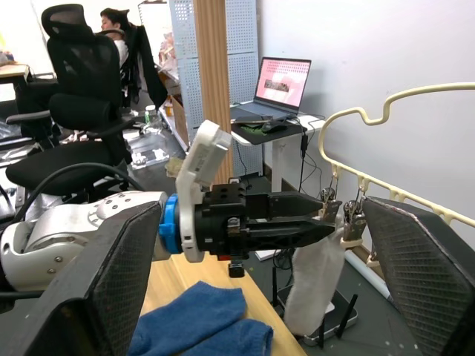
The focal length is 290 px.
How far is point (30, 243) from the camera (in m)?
0.222
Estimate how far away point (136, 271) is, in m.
0.082
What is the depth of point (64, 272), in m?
0.064
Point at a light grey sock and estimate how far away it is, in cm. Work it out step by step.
Position in the image: (315, 285)
Endpoints: (292, 263), (339, 278)
Size in the image = sqrt((339 - 292)**2 + (278 - 263)**2) = 49 px
Physical size ~ 4.8 cm
Distance = focal length * physical size / size in the image = 290 * 4.8 / 49 = 28.4 cm
